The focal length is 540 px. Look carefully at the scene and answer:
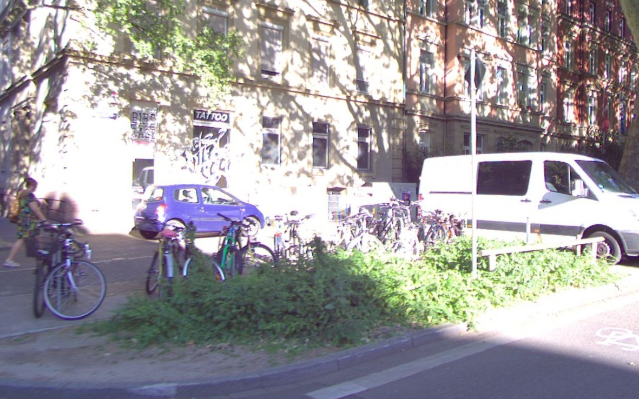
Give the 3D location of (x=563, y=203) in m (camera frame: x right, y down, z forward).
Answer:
(5.08, 0.08, 11.14)

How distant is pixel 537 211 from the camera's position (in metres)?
11.6

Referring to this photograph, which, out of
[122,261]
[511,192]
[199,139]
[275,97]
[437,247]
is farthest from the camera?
[275,97]

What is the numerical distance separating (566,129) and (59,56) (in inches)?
1175

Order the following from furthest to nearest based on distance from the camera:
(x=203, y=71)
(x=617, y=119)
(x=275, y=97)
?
(x=617, y=119)
(x=275, y=97)
(x=203, y=71)

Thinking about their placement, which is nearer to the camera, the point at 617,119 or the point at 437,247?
the point at 437,247

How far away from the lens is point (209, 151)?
61.1ft

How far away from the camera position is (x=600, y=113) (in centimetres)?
3690

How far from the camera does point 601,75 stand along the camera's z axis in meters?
36.8

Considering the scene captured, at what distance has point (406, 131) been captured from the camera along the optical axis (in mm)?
24647

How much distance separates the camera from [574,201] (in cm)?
1097

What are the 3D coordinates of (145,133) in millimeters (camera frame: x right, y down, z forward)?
(-5539, -2033, 17153)

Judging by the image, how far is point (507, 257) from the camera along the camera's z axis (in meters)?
7.86

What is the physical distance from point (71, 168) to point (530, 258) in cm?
1287

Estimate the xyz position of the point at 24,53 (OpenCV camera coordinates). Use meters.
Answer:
(-11.31, -5.40, 20.55)

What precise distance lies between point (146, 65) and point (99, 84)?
159 cm

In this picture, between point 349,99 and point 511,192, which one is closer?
point 511,192

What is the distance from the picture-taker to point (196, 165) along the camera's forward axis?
18296 mm

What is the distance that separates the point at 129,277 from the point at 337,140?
1421cm

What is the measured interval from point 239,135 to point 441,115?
11348 millimetres

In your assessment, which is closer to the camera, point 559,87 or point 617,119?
point 559,87

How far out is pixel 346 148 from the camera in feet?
73.2

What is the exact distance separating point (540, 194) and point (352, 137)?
463 inches
